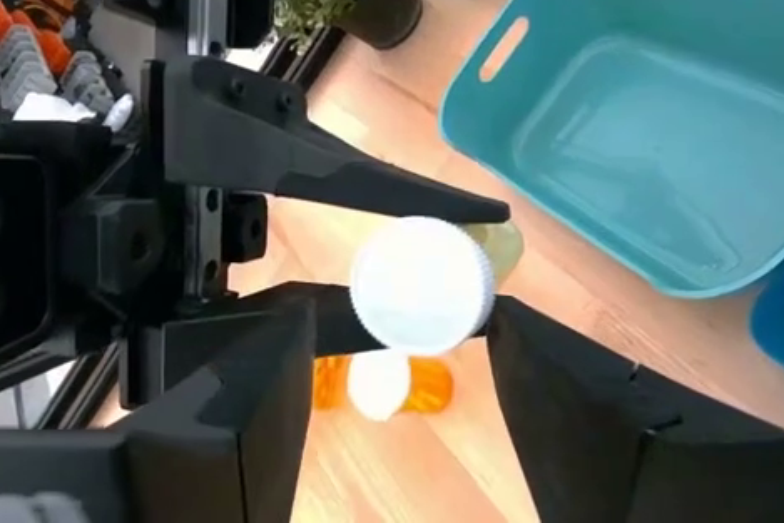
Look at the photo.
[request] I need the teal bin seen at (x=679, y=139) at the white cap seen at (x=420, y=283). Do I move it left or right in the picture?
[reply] Left.
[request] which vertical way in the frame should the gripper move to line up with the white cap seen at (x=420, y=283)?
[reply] Up.
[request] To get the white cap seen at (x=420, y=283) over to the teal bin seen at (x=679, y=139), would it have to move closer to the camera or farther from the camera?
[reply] Farther.
